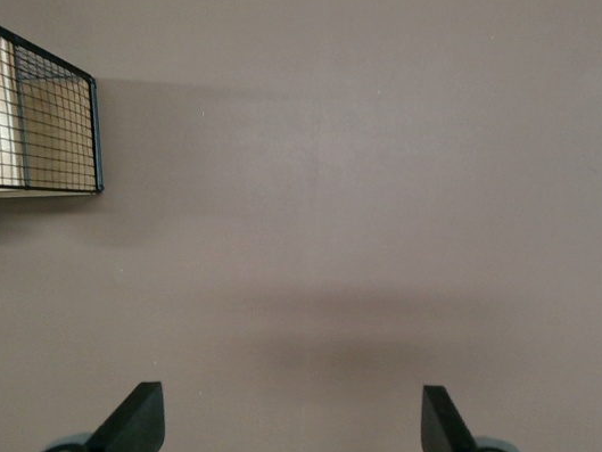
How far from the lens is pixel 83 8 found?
0.612 m

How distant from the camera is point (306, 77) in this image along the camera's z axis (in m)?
0.591

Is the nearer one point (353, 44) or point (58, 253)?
point (353, 44)

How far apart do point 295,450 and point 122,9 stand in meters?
0.654

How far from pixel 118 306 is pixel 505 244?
54.4 cm

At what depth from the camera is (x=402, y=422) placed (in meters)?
0.606

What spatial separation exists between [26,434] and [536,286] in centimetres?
76.0

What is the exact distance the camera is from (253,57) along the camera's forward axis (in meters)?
0.596

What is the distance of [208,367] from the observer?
62.6 centimetres

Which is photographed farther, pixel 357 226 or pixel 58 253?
pixel 58 253

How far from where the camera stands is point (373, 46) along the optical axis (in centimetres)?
58.1

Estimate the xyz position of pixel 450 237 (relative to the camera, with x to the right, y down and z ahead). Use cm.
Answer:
(20.2, 1.6, 58.6)

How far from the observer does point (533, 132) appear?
1.864 ft

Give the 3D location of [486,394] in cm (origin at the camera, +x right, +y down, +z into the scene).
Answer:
(25.9, 23.6, 59.4)

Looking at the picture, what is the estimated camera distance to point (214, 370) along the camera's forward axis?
626 millimetres

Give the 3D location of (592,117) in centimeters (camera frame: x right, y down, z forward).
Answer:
(38.5, -14.3, 56.0)

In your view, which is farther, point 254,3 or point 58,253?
point 58,253

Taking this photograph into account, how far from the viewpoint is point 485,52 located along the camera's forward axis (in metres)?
0.568

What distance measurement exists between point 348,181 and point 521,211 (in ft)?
0.775

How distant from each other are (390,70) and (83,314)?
0.545m

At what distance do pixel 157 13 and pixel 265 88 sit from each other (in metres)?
0.176
